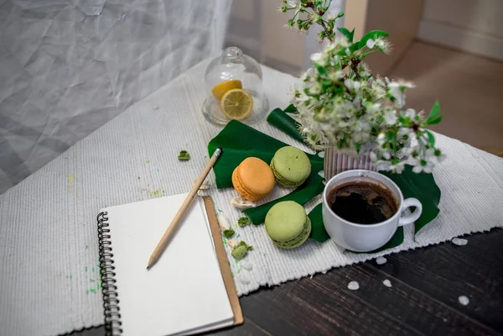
1. What's the distance to the orange macaron @ x=253, y=179 from the camera position?
A. 182 millimeters
B. 848 millimeters
C. 393 millimeters
B. 848 millimeters
2. What's the distance to the green macaron @ x=287, y=224 from the camera position?
A. 797 millimeters
B. 501 millimeters
A. 797 millimeters
3. What's the distance to the point at x=228, y=70 from the camera position?
A. 554 millimeters
B. 1038 millimeters
C. 1946 millimeters
B. 1038 millimeters
4. What's the distance to the white ceramic cup @ x=366, y=231 from the camera position?
A. 1409 millimeters
B. 766 millimeters
B. 766 millimeters
5. What's the distance to the glass cloche dome @ x=234, y=89 from the camera position?
A. 1632 millimeters
B. 4478 millimeters
C. 985 millimeters
D. 2704 millimeters
C. 985 millimeters
